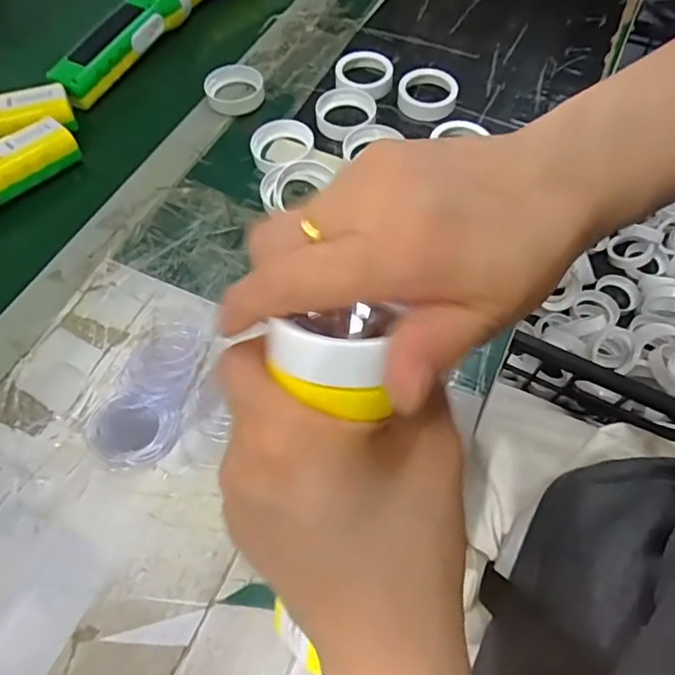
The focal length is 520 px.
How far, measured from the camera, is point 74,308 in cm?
38.3

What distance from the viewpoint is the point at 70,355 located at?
366mm

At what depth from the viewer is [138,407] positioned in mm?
320

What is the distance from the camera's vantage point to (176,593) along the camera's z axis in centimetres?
29.3

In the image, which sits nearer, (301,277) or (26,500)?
(301,277)

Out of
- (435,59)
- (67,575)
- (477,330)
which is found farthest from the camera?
(435,59)

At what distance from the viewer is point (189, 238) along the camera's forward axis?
414 mm

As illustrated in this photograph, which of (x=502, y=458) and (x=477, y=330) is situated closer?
(x=477, y=330)

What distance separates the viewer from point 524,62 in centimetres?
50.5

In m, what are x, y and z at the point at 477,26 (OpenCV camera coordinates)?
(0.144, -0.320, 0.536)

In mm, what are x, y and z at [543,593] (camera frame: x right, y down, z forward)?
(128, 159, 323)

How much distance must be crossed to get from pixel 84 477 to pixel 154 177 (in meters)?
0.253

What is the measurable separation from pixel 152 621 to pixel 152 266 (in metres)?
0.246

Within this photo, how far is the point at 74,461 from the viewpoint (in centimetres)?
33.0

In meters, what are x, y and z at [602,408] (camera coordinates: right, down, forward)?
(0.265, 0.072, 0.521)

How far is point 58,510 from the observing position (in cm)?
31.6

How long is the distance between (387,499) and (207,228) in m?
0.319

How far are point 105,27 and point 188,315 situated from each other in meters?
0.366

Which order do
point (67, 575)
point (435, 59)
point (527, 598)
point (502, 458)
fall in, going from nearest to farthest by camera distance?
point (67, 575), point (527, 598), point (502, 458), point (435, 59)

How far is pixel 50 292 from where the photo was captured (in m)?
0.388

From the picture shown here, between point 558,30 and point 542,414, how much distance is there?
0.385m

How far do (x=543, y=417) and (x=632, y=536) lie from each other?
16.1cm

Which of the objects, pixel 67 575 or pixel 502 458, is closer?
pixel 67 575
